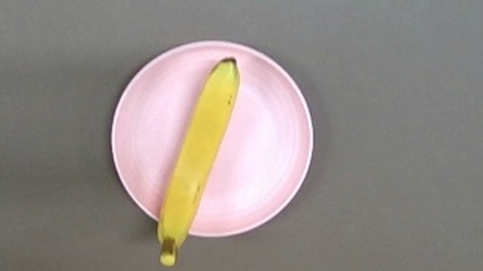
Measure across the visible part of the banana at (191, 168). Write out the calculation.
Actual size ≈ 21.0 cm
Edge pixels: (160, 256), (232, 57)
Size in pixels = sqrt((232 - 160)^2 + (256 - 57)^2) = 212 px
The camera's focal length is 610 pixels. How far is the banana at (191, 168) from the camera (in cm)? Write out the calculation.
Depth = focal length * actual size / size in pixels = 610 * 21.0 / 212 = 60.4 cm
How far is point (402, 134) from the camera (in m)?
0.612
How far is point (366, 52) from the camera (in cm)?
59.3
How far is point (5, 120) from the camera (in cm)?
61.6
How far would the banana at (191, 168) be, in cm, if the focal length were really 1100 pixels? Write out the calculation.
Depth = focal length * actual size / size in pixels = 1100 * 21.0 / 212 = 109.0 cm
